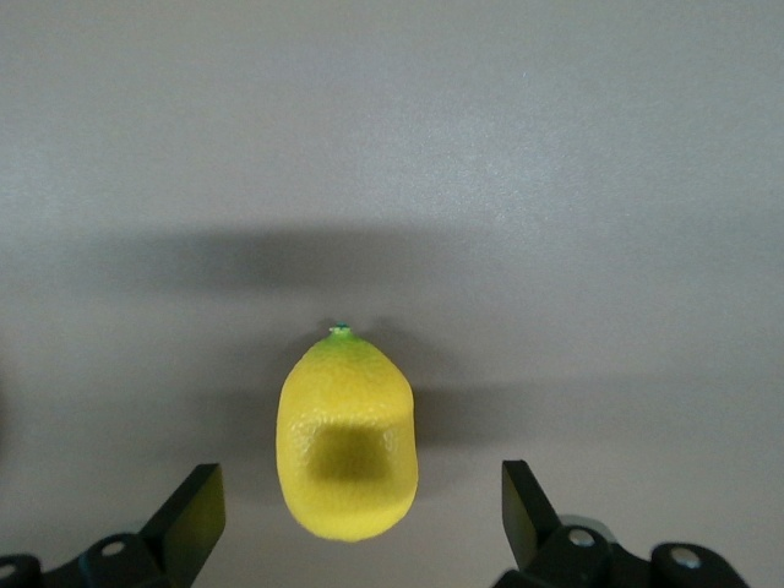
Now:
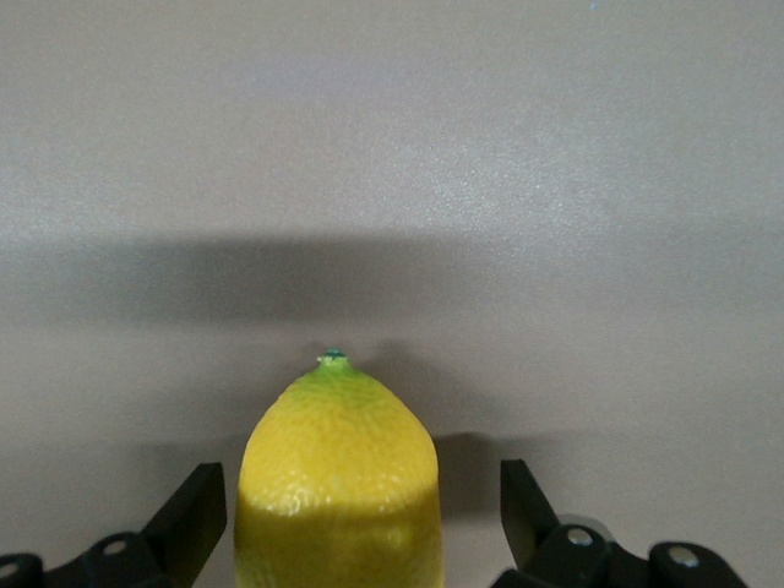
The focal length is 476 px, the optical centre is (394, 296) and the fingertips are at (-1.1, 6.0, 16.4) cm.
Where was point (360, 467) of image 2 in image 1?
[359, 396]
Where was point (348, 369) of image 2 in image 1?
[351, 336]
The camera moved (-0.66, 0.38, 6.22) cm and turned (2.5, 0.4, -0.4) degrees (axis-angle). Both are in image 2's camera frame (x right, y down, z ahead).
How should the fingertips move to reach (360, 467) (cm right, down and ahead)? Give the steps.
Match in image 1: (359, 396)
Lens distortion: small
Without the rotation = (359, 396) rotated by (-2.5, -0.4, 0.4) degrees = (355, 418)
Shift in y = 418 - 467 = -49 px
Pixels from centre = 418 - 296 = 122 px
Depth = (focal length × move down - pixels from centre × move ahead) / shift = (476 × 0.38 - 122 × 6.22) / (-49) = (180.88 - 758.84) / (-49) = -577.96 / (-49) = 11.8 cm
Right of the camera = (x - centre x) × depth / focal length = (360 - 394) × 11.8 / 476 = -0.8 cm
Down from the camera = (y - centre y) × depth / focal length = (467 - 296) × 11.8 / 476 = 4.2 cm
Offset = (right, down, depth) - fingertips = (-0.8, 4.2, 11.8) - (-1.1, 6.0, 16.4) = (0.3, -1.8, -4.6) cm
Between the fingers? no
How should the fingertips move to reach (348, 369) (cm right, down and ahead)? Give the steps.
Match in image 1: (351, 336)
Lens distortion: small, but the parallax is too slight for a reliable depth
Estimated depth ≈ 15.3 cm
Right of the camera = (x - centre x) × depth / focal length = (348 - 394) × 15.3 / 476 = -1.5 cm
Down from the camera = (y - centre y) × depth / focal length = (369 - 296) × 15.3 / 476 = 2.3 cm
Offset = (right, down, depth) - fingertips = (-1.5, 2.3, 15.3) - (-1.1, 6.0, 16.4) = (-0.4, -3.7, -1.1) cm
Between the fingers? no
